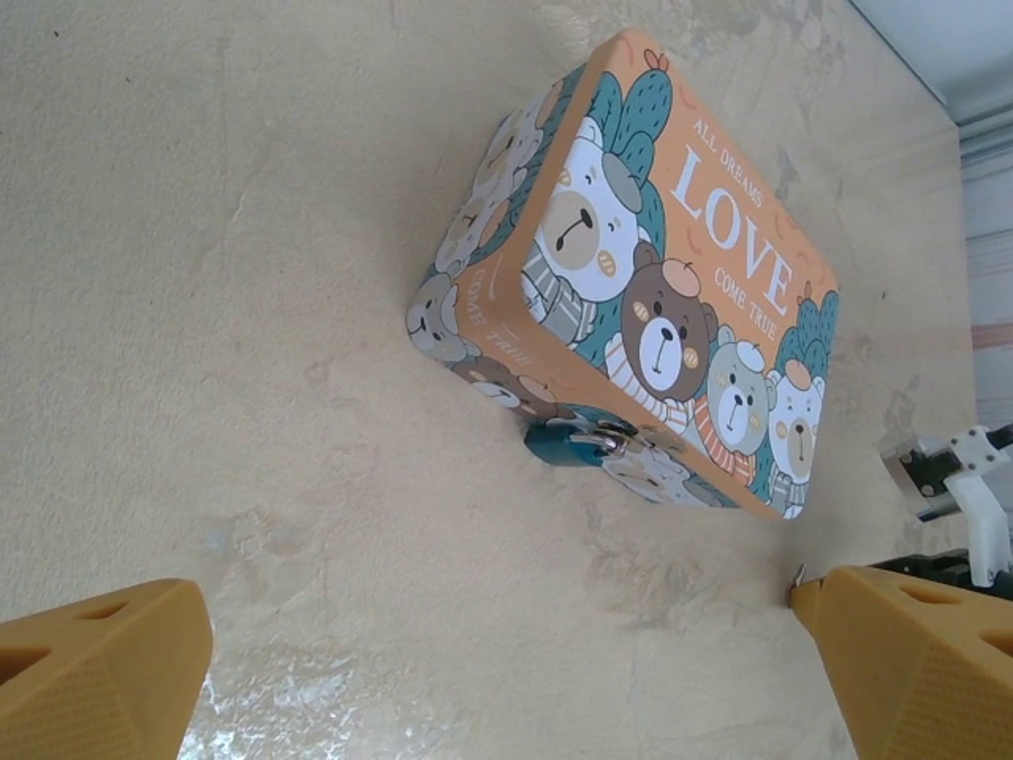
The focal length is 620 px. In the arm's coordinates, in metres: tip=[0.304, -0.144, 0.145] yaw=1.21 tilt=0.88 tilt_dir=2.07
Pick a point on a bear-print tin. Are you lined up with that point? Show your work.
Bear-print tin: at (621, 276)
Spot straight below the gripper: (248, 538)
Gap right in the image ≈ 0.091 m
Gap up in the image ≈ 0.086 m
Image right, in the arm's axes = (cos(yaw), sin(yaw)) = (cos(1.21), sin(1.21)) = (0.353, 0.936)
Image up, in the arm's axes = (-sin(yaw), cos(yaw)) = (-0.936, 0.353)
Move = gap right × image right + gap up × image up = 0.091 × (0.353, 0.936) + 0.086 × (-0.936, 0.353) = (-0.048, 0.116) m
New position = tip + move = (0.304, -0.144) + (-0.048, 0.116) = (0.256, -0.028) m
Length of the move = √((-0.048)² + 0.116²) = 0.126 m
Lined up (within 0.02 m)? 0.126 ≥ 0.02, so no
